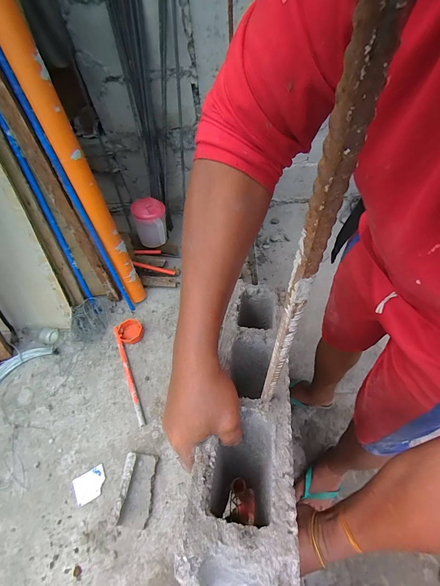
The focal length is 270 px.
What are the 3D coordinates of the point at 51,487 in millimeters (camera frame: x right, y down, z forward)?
(-586, 676, 940)

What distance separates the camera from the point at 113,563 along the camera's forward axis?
81.9 cm

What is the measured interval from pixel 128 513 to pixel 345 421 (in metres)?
0.799

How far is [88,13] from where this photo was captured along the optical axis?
3.296 feet

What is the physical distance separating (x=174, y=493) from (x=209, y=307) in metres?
0.942

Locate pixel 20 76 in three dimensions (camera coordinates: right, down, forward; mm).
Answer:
(-566, -614, 767)

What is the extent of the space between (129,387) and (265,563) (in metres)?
1.001

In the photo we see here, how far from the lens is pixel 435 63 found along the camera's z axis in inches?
5.69

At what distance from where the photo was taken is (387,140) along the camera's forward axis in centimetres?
20.0

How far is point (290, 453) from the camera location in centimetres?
26.6

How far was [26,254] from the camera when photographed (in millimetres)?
1086

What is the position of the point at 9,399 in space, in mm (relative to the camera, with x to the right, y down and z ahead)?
(-879, 445, 1131)

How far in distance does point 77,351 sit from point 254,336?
111.8 centimetres

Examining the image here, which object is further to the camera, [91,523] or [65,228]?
[65,228]

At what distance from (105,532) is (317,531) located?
83.3 centimetres

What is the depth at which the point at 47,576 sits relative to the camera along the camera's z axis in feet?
2.673

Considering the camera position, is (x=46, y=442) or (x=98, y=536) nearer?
(x=98, y=536)

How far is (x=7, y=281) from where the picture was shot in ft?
3.764

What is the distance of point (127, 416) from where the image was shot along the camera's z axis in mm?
1055

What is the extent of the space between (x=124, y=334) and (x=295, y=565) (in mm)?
1149

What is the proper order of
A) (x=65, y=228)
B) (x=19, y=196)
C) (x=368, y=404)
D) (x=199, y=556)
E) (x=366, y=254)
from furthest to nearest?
(x=65, y=228) → (x=19, y=196) → (x=368, y=404) → (x=366, y=254) → (x=199, y=556)

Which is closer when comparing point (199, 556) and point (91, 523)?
point (199, 556)

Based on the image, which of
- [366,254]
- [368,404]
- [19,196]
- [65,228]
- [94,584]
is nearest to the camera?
[366,254]
